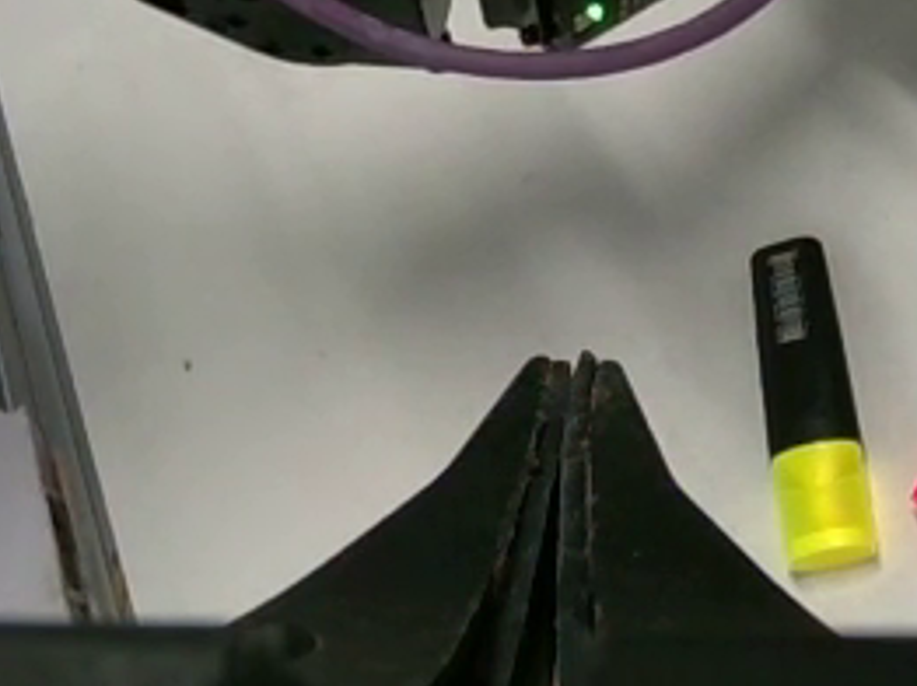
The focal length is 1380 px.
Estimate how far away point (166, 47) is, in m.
0.644
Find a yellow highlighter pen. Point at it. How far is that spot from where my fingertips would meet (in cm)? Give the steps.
Where the fingertips would meet: pixel (576, 394), depth: about 14.9 cm
Yellow highlighter pen: pixel (806, 404), depth: about 40.1 cm
Ahead = object depth - fingertip depth = 40.1 - 14.9 = 25.2 cm
Right of the fingertips: about 5.7 cm
Down from the fingertips: about 3.1 cm
Distance = sqrt(ahead^2 + right^2 + down^2) = sqrt(25.2^2 + 5.7^2 + 3.1^2) = 26.0 cm
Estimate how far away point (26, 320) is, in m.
0.585
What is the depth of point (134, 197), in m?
0.599
